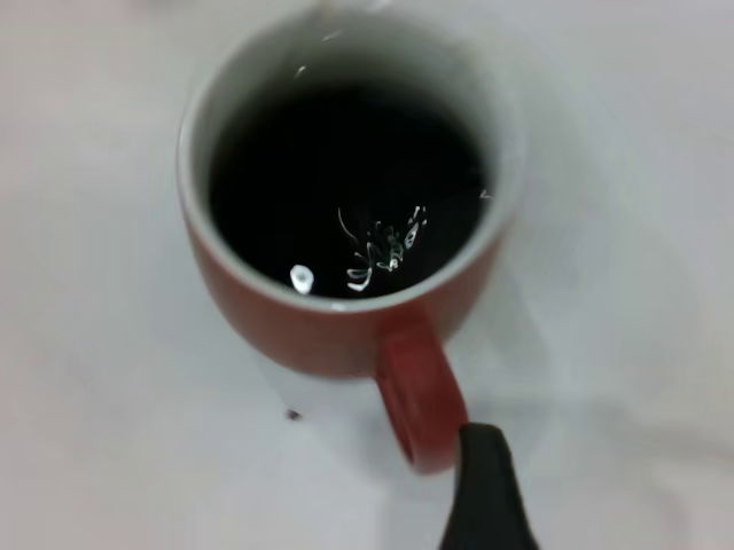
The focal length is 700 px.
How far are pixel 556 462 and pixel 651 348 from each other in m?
0.056

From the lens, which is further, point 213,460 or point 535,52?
point 535,52

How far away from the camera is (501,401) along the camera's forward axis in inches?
10.16

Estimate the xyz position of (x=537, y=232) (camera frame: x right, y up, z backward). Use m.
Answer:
(0.068, 0.019, -0.271)

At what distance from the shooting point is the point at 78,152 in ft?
0.906

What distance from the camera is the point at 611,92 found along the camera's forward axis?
284 mm

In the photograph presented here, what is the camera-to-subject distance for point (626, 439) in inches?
10.11

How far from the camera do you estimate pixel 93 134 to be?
0.912 ft

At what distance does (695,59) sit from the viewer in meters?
0.288

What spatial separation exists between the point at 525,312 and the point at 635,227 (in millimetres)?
56

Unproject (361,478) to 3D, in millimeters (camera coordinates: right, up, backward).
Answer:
(0, -71, -252)

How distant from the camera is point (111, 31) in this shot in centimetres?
28.6

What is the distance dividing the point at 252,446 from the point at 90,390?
2.48 inches

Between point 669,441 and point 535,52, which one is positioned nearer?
point 669,441

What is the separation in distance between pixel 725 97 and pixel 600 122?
2.10 inches

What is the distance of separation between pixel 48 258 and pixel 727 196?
0.264 metres

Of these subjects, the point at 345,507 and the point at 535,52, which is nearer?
the point at 345,507

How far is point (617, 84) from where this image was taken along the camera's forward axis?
28.4cm

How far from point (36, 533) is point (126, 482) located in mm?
35

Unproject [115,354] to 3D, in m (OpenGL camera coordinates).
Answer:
(-0.090, -0.027, -0.259)

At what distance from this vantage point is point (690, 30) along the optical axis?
0.291 metres
